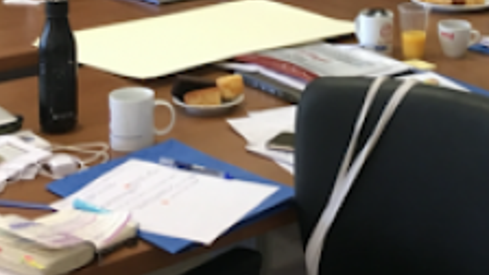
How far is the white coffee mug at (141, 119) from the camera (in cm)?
174.6
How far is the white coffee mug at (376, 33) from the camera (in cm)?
228.9
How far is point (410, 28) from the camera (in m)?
2.286
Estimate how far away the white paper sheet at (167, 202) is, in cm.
154.2
